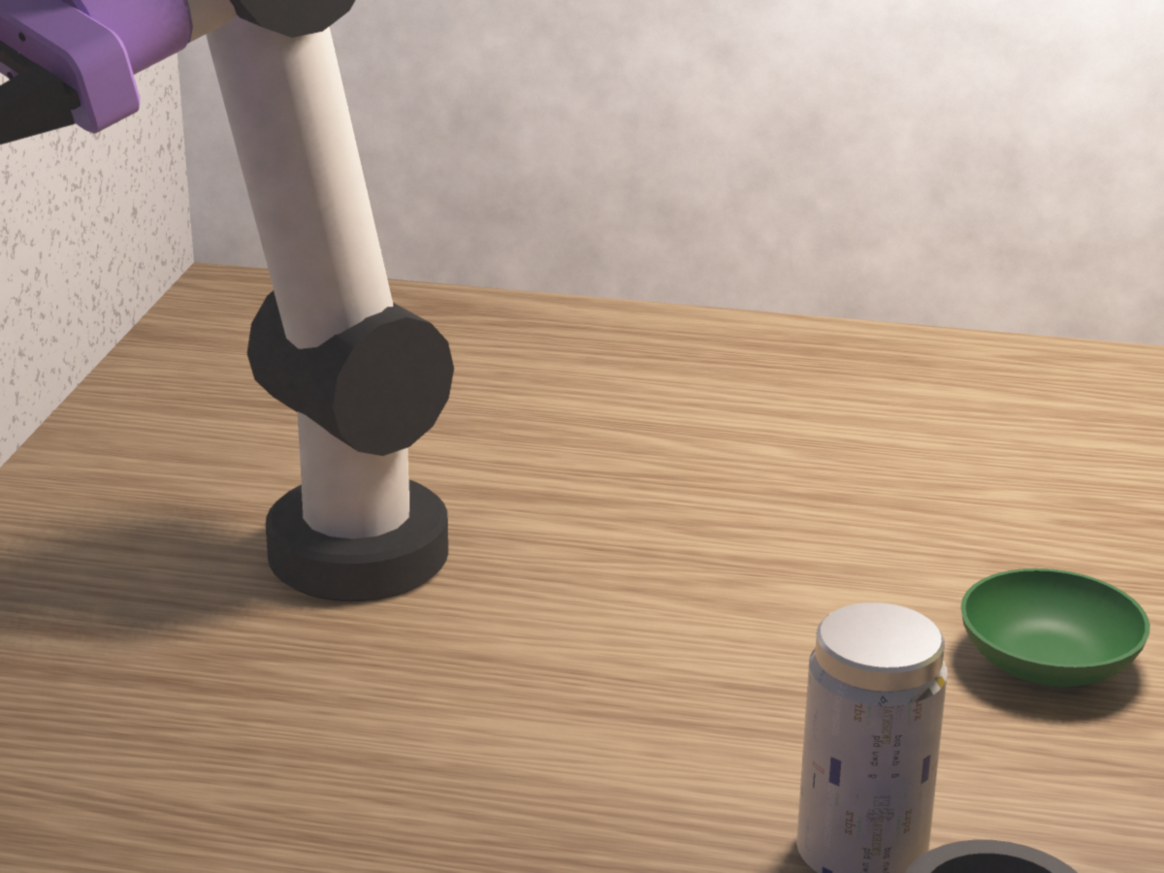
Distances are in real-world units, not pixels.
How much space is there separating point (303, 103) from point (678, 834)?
0.47 meters

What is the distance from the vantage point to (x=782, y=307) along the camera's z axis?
1797 mm

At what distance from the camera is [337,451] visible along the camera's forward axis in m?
1.35

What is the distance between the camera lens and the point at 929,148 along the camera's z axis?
171.1 centimetres

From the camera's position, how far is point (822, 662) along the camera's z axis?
3.551 feet

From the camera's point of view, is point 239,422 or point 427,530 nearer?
point 427,530

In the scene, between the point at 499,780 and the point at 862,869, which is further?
the point at 499,780

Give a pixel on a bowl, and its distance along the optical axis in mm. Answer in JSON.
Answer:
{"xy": [1054, 626], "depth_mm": 1351}

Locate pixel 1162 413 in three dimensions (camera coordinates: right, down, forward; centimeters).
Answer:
(44.7, -1.8, 163.5)

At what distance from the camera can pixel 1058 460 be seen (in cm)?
156.5

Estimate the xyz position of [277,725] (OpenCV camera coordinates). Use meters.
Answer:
(-0.180, 0.171, 1.255)

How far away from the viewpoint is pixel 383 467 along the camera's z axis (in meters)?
1.37

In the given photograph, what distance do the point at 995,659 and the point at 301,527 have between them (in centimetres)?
45.5

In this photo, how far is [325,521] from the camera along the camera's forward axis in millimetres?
1382

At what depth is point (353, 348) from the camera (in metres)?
1.30

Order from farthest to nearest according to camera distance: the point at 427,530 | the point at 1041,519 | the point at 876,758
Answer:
the point at 1041,519 > the point at 427,530 > the point at 876,758

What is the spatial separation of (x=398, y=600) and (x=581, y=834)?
0.27 m

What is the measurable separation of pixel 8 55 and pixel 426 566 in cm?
43.8
